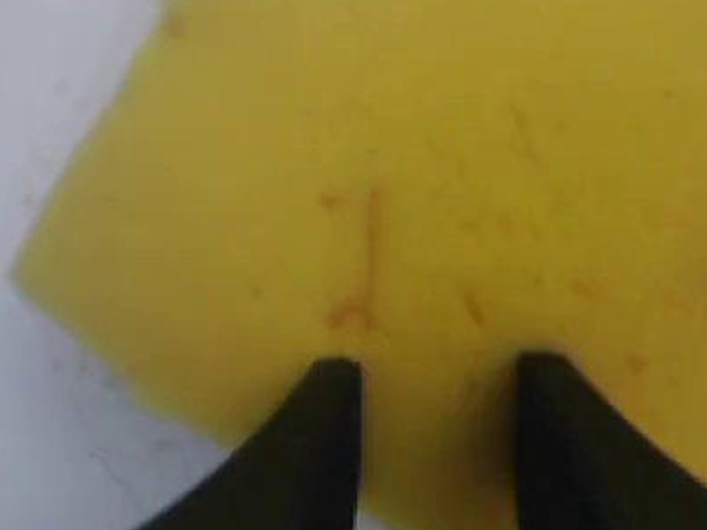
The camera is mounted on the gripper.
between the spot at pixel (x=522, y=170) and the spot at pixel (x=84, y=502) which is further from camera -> the spot at pixel (x=84, y=502)
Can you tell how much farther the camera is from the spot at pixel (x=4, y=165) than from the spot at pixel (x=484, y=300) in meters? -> about 0.049 m
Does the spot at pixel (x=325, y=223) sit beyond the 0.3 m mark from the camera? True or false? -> false
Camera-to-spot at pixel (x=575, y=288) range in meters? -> about 0.129 m
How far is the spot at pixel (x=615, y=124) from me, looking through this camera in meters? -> about 0.124 m
